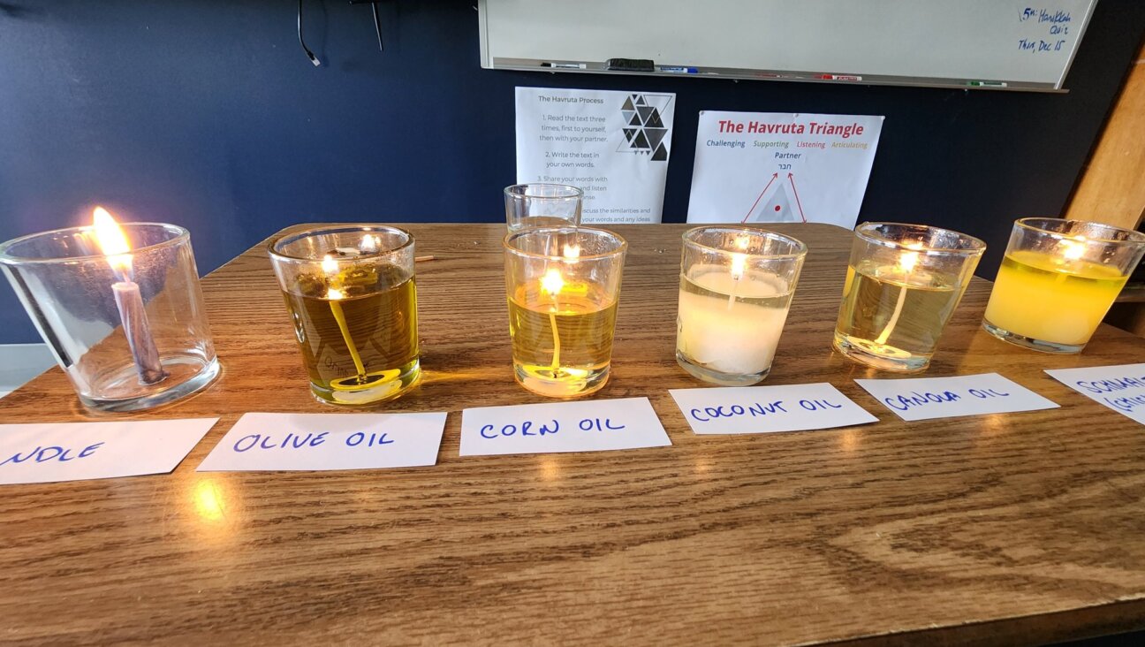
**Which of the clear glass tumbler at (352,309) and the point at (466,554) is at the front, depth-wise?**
The point at (466,554) is closer.

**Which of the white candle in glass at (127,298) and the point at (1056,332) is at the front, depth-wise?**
The white candle in glass at (127,298) is closer.

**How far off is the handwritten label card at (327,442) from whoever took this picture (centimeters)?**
It's about 21.5 cm away.

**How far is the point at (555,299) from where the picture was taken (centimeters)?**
24.5 cm.

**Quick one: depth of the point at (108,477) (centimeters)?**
The depth is 19.6 cm.

